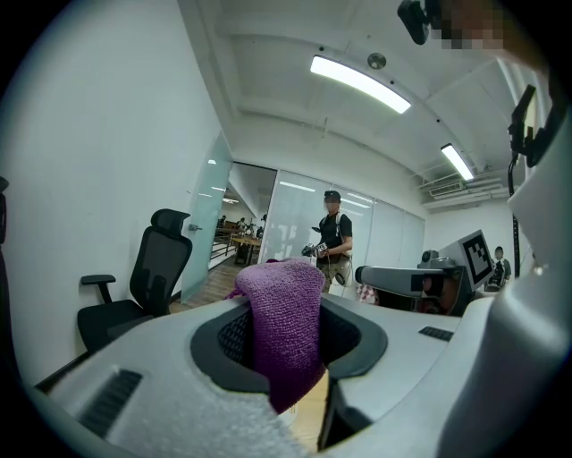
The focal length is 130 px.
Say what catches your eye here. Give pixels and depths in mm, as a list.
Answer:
- cloth (284, 332): 69 mm

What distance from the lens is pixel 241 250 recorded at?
171.28 inches

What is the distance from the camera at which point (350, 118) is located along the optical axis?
6.471ft

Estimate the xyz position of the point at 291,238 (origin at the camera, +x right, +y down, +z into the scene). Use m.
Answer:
(0.121, 0.210, 2.446)

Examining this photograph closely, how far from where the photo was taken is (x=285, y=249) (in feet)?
7.94

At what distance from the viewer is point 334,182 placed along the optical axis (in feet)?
8.30

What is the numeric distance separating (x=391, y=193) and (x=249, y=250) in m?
4.36

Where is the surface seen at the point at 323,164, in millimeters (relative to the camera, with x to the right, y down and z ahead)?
(776, -1256, 2503)

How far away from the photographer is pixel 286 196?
2.45m

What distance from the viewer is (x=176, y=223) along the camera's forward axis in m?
0.69

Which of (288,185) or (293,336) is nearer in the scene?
(293,336)

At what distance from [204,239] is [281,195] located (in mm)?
1494

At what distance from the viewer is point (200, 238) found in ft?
5.79

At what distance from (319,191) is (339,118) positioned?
1488 mm

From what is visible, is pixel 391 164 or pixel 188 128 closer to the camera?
pixel 188 128

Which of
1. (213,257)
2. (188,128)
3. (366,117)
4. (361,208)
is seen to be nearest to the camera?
(188,128)

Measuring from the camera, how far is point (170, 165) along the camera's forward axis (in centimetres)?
94.8

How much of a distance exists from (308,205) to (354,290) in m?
1.95
